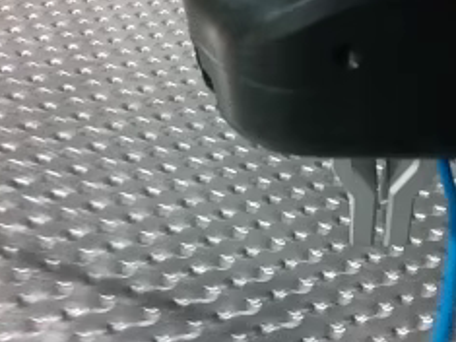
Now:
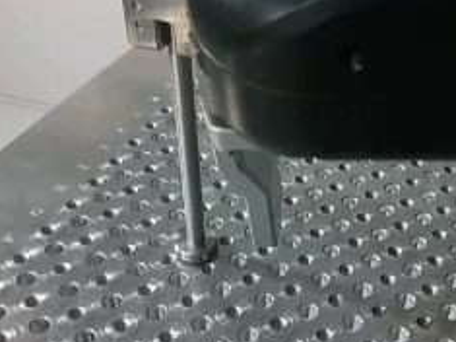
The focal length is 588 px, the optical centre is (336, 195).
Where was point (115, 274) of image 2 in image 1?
out of view
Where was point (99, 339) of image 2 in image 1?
out of view
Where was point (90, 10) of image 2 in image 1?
out of view
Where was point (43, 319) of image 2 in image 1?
out of view
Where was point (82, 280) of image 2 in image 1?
out of view
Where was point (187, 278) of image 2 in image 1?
out of view
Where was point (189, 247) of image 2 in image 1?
out of view
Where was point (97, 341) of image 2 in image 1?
out of view
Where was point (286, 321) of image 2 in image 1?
out of view
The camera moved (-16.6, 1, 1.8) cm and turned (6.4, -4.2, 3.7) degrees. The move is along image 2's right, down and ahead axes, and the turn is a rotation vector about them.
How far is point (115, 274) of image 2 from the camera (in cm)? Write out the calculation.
In image 1: out of view, so can't triangulate
Depth: about 26.2 cm
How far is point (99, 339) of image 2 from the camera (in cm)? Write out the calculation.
In image 1: out of view, so can't triangulate
Depth: about 23.5 cm
